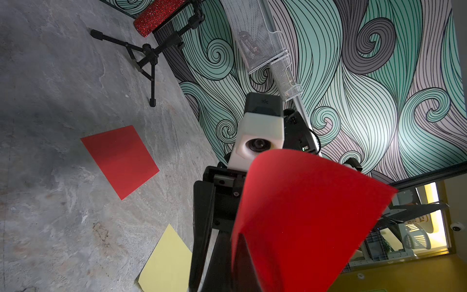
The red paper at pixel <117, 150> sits 0.33 m from the gripper's fingertips.
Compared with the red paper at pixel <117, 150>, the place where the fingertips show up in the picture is lower.
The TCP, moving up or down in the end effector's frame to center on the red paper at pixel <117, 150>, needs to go 0.06 m down.
